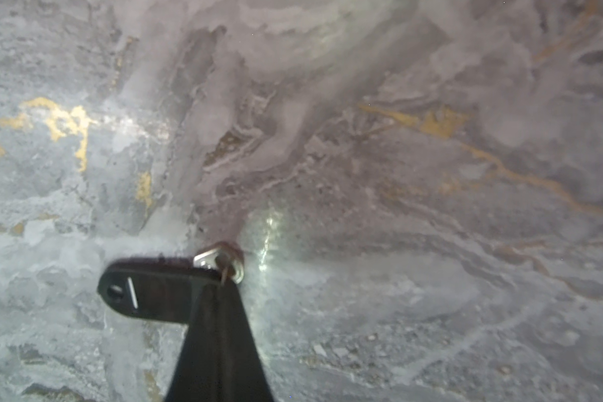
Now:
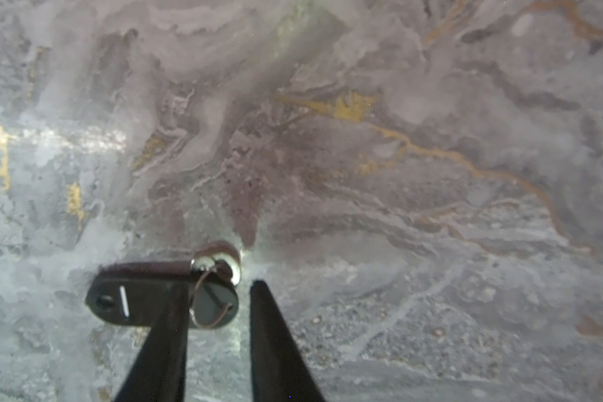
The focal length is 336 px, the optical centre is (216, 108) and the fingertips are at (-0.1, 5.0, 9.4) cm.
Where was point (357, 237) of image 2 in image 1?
[429, 258]
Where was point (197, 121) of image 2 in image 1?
[275, 122]
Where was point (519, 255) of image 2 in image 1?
out of view
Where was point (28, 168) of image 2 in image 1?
[104, 153]
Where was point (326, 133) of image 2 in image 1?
[409, 147]
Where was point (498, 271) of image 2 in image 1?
[585, 315]
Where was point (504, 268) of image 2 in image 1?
[593, 312]
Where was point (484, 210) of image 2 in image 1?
[579, 247]
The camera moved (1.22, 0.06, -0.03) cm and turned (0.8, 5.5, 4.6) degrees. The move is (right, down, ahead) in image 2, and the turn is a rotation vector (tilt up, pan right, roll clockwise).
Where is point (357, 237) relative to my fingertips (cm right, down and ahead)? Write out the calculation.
Match in image 1: (429, 258)
Lens distortion: small
With the camera's turn undone = (429, 258) rotated by (-0.8, -5.5, -4.6) degrees = (398, 240)
Disparity in x = 398 − 357 = 41 px
Pixels from centre = 398 − 216 = 182 px
Depth = (focal length × move right − pixels from centre × move ahead) / disparity = (336 × 1.22 − 182 × (-0.03)) / 41 = (409.92 − (-5.46)) / 41 = 415.38 / 41 = 10.1 cm
Right of the camera ≈ 4.2 cm
Down from the camera ≈ 3.6 cm
Offset = (right, down, depth) − fingertips = (4.2, 3.6, 10.1) − (-0.1, 5.0, 9.4) = (4.3, -1.4, 0.7) cm
If I closed now, would that point be between the fingertips? maybe
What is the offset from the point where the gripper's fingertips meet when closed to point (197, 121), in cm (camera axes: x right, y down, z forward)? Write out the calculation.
Match in image 1: (275, 122)
Lens distortion: small
With the camera's turn undone = (275, 122) rotated by (-0.8, -5.5, -4.6) degrees = (243, 123)
Disparity in x = 243 − 197 = 46 px
Pixels from centre = 243 − 216 = 27 px
Depth = (focal length × move right − pixels from centre × move ahead) / disparity = (336 × 1.22 − 27 × (-0.03)) / 46 = (409.92 − (-0.81)) / 46 = 410.73 / 46 = 8.9 cm
Right of the camera = (x − centre x) × depth / focal length = (197 − 216) × 8.9 / 336 = -0.5 cm
Down from the camera = (y − centre y) × depth / focal length = (121 − 108) × 8.9 / 336 = 0.3 cm
Offset = (right, down, depth) − fingertips = (-0.5, 0.3, 8.9) − (-0.1, 5.0, 9.4) = (-0.4, -4.7, -0.5) cm
If I closed now, would that point be between the fingertips? no
